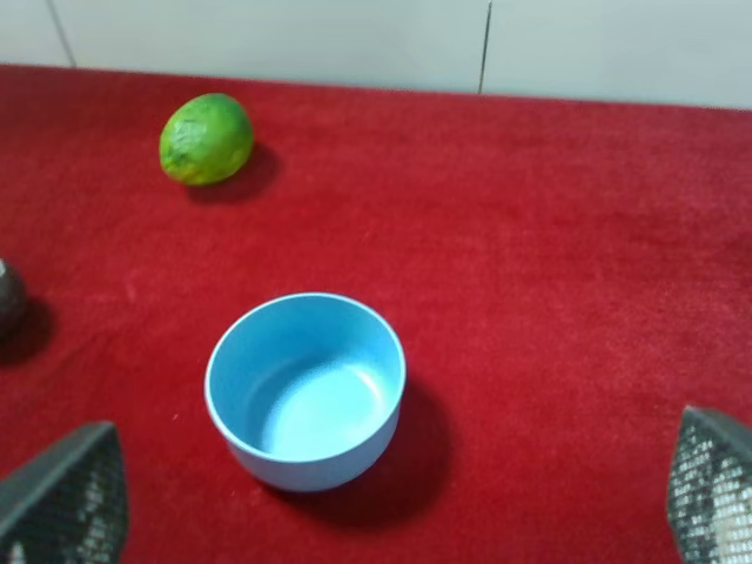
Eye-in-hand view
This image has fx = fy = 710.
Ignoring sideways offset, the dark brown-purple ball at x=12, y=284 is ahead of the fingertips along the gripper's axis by 0.355 meters.
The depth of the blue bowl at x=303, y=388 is 0.463 meters.
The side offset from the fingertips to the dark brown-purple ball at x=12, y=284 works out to 0.237 meters to the left.
